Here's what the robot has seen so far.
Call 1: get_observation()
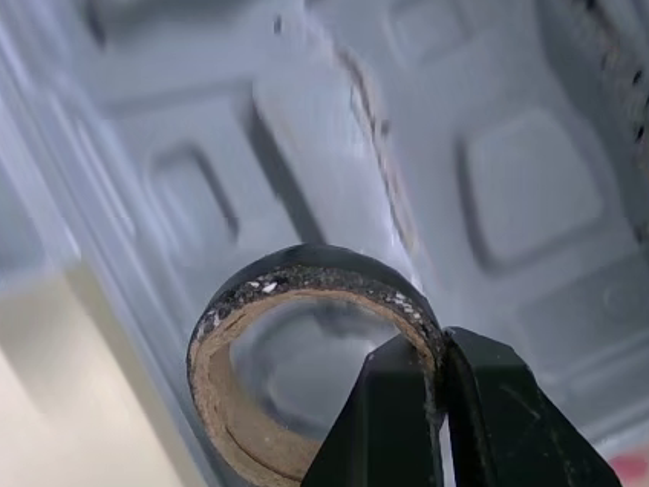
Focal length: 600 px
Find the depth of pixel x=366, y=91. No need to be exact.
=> 128 millimeters
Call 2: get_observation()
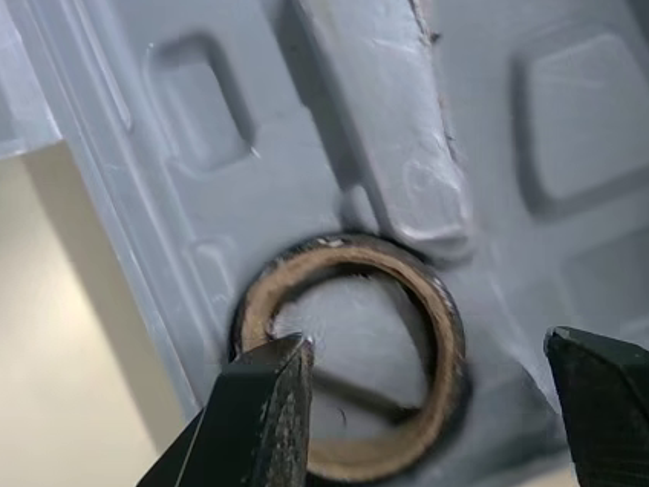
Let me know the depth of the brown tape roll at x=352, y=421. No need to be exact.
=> 107 millimeters
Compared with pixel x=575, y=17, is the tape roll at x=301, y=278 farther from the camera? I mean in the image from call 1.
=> no
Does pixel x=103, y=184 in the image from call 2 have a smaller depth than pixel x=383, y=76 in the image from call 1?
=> yes
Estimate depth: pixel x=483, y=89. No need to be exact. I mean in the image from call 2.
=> 110 millimeters
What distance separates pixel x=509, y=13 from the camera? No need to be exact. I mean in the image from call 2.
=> 110 millimeters
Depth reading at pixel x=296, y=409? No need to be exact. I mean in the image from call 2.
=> 97 millimeters
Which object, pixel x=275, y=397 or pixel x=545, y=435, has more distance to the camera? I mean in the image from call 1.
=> pixel x=275, y=397
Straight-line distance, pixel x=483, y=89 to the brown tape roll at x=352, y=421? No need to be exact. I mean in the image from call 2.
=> 65 millimeters
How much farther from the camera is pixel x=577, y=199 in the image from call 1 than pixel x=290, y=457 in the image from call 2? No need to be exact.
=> 35 millimeters
